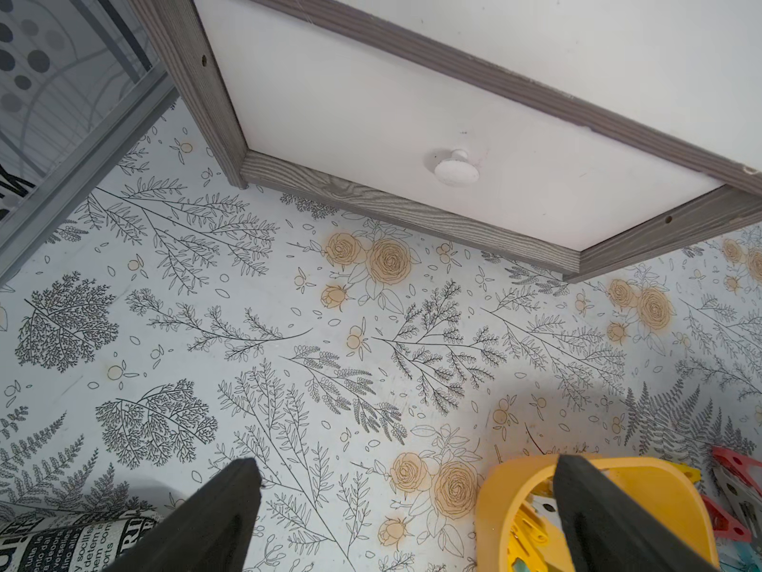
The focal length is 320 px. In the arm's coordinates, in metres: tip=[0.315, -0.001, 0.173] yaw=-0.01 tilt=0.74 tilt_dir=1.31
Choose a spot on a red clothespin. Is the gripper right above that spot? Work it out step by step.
Red clothespin: pixel (727, 527)
Spot straight below the gripper: (356, 409)
Offset right in the picture ≈ 0.333 m
Offset up in the picture ≈ -0.104 m
Picture right, in the arm's axes = (cos(yaw), sin(yaw)) = (cos(-0.01), sin(-0.01)) = (1.000, -0.010)
Picture up, in the arm's axes = (-sin(yaw), cos(yaw)) = (0.010, 1.000)
Move = offset right × picture right + offset up × picture up = 0.333 × (1.000, -0.010) + (-0.104) × (0.010, 1.000) = (0.332, -0.107) m
Target = tip + move = (0.315, -0.001) + (0.332, -0.107) = (0.647, -0.108) m
Distance to move = √(0.332² + (-0.107)²) = 0.349 m
Lined up (within 0.02 m)? 0.349 ≥ 0.02, so no
